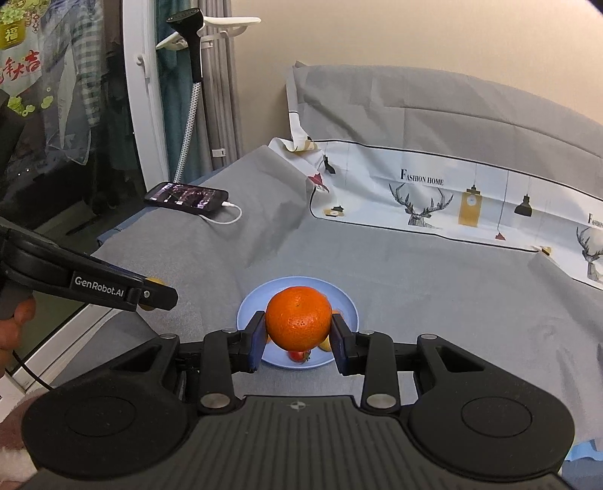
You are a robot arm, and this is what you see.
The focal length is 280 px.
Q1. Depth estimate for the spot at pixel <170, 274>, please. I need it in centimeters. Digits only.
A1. 39.5

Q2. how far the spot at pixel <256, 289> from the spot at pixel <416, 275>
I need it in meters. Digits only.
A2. 0.336

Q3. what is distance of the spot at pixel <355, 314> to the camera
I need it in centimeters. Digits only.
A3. 45.5

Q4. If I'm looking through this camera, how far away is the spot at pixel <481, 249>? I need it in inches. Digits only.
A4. 24.1

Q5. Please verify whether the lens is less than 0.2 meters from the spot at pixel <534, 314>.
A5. no

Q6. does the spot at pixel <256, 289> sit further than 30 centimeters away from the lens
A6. yes

